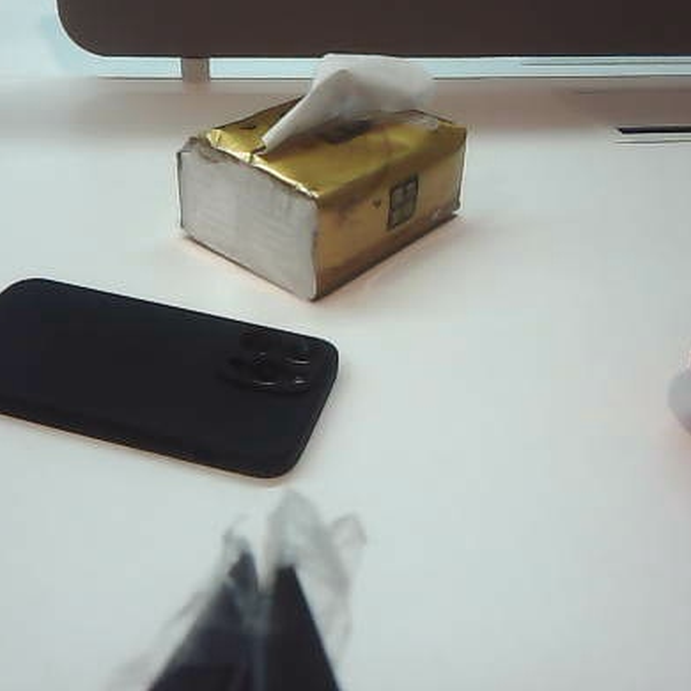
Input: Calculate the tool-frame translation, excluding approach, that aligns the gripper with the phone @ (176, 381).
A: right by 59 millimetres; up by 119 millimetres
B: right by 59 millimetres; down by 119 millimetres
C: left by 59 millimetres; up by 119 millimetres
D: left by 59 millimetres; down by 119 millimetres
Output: D
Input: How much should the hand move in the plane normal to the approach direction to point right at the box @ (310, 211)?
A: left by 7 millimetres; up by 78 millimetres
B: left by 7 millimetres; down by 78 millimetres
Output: B
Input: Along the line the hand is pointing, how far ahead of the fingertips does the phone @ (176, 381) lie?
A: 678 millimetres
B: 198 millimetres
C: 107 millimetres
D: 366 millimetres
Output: B
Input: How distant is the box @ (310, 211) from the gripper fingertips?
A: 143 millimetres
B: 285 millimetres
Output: B
